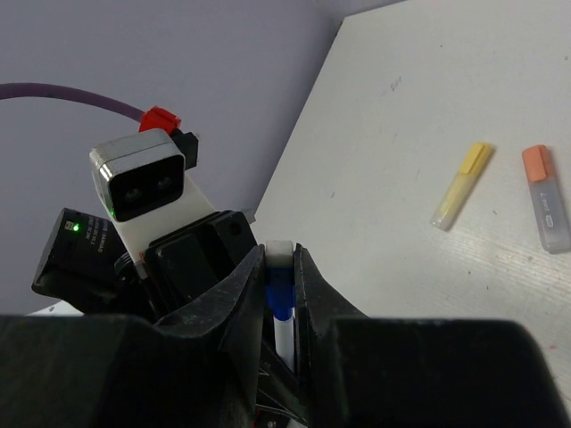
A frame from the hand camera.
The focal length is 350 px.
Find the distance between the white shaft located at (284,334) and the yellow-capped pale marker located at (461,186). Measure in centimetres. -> 35.3 cm
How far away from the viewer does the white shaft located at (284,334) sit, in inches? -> 6.7 in
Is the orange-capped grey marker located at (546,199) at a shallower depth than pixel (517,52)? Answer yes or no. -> yes
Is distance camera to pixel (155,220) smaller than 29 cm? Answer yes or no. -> yes
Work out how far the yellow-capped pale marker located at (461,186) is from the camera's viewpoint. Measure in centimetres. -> 43.5 cm
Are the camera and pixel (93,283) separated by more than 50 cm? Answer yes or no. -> no
